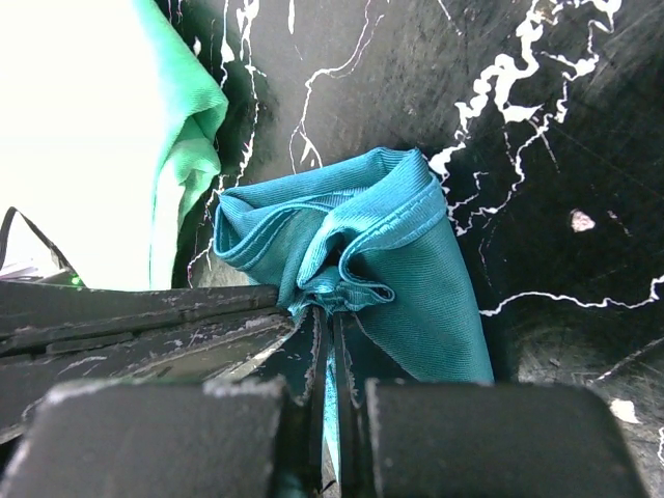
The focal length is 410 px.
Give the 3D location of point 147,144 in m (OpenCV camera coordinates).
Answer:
(-0.074, -0.043, 0.159)

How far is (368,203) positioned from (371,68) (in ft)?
0.131

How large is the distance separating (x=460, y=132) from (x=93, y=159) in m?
0.203

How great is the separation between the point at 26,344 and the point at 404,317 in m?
0.090

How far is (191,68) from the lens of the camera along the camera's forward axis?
0.152m

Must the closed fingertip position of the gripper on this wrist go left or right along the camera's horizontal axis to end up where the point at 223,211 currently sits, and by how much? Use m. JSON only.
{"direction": "left", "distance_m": 0.034}

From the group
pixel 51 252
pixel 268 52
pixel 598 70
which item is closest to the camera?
pixel 598 70

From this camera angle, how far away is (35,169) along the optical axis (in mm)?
307

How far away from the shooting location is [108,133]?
0.189m

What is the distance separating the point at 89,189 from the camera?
0.247 m

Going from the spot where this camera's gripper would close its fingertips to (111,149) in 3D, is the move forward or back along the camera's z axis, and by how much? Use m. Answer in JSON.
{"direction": "forward", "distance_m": 0.043}

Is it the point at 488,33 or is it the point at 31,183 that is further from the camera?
the point at 31,183

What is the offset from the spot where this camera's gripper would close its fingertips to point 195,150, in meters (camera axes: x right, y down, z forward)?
(-0.056, -0.061, 0.017)

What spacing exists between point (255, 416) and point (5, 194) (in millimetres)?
425

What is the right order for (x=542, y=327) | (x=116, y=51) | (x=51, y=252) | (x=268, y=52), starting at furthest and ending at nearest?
(x=51, y=252), (x=116, y=51), (x=268, y=52), (x=542, y=327)

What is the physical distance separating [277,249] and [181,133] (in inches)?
3.09

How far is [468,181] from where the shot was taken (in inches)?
4.13

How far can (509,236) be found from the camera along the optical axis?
0.103m

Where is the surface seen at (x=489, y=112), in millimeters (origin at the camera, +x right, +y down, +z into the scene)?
(36, -33, 95)

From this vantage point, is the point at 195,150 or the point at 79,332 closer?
the point at 79,332

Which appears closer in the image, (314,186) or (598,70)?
(598,70)

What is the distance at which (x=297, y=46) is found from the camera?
128mm

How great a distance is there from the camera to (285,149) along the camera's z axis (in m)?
0.150

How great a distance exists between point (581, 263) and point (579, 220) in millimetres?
10

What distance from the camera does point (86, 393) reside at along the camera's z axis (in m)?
0.034

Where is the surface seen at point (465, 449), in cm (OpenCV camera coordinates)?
(1.0, 1.5, 3.1)

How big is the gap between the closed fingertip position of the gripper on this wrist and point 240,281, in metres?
0.079
